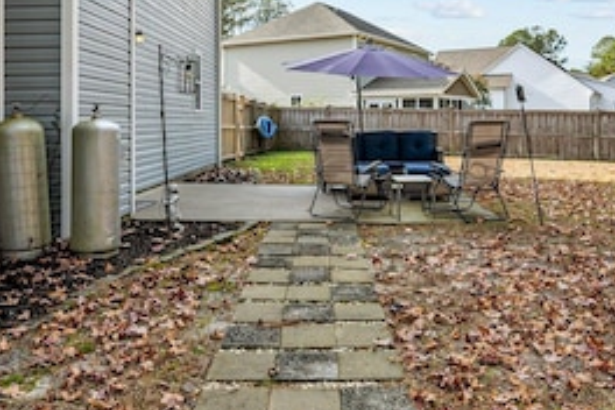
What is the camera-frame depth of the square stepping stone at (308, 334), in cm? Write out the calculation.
Edges: (281, 335), (336, 336)
Actual size parallel to the image plane ≈ 33.6 cm
Size in the image = √((336 - 281)² + (336 - 335)²) = 55 px
Focal length ≈ 600 px
Depth = focal length · actual size / size in the image = 600 · 33.6 / 55 = 366.5 cm
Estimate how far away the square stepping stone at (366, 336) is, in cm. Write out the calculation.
Edges: (335, 334), (390, 334)
Actual size parallel to the image plane ≈ 34.1 cm
Size in the image = 390 - 335 = 55 px
Depth = focal length · actual size / size in the image = 600 · 34.1 / 55 = 372.0 cm
